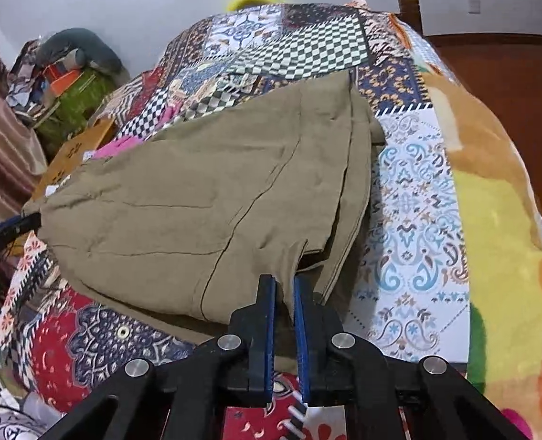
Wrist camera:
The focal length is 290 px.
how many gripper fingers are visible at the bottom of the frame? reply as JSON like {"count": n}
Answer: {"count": 2}
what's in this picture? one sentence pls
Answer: A dark two-fingered gripper is over an olive-brown garment, which looks like pants, lying on a colorful patchwork-patterned cloth.
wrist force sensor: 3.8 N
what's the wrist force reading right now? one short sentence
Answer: The wrist force sensor reads 3.8 N.
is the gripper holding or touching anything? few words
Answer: the olive-brown garment
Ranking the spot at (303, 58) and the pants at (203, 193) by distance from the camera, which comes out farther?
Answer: the spot at (303, 58)
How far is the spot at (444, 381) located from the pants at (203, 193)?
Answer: 23.0 cm
